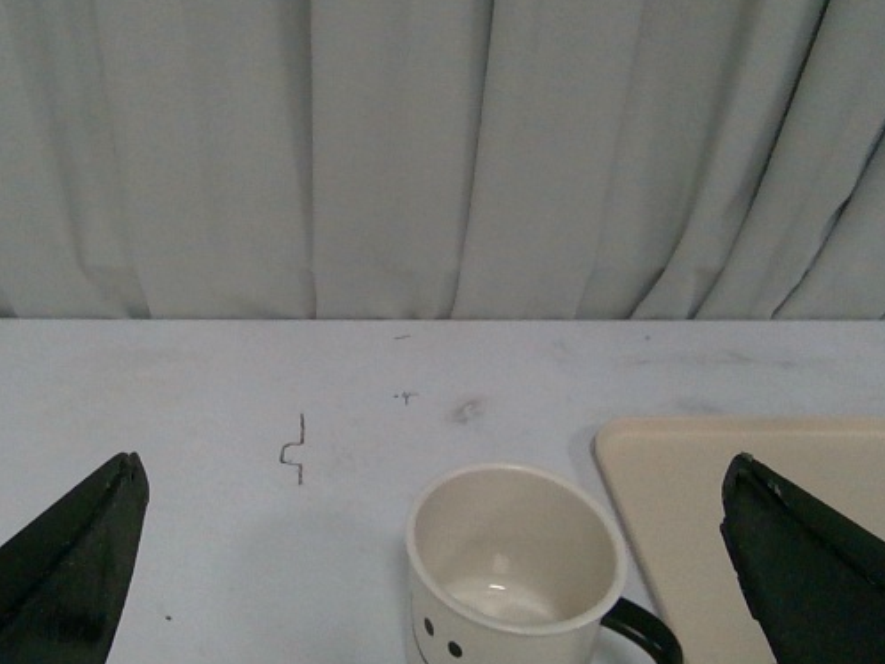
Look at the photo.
What's the gripper-frame vertical offset between the gripper's line and the mug, in cm? Format: JSON Count down as positive.
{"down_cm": 25.9}
By how much should the gripper move forward to bring its tips level with the mug, in cm? Format: JSON
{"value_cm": 18.0}
How far is the mug laterally from where the fingertips are, in cm? Format: JSON Positive means right.
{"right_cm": 8.0}
